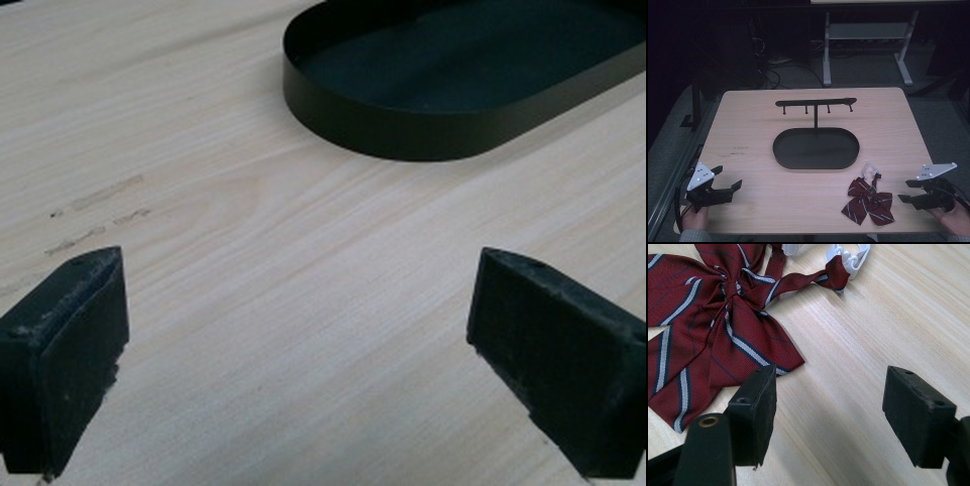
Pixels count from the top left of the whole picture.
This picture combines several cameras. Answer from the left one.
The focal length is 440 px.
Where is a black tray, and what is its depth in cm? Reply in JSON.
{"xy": [438, 122], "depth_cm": 22.7}
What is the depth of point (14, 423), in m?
0.063
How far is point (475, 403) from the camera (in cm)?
16.1
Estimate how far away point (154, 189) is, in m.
0.240
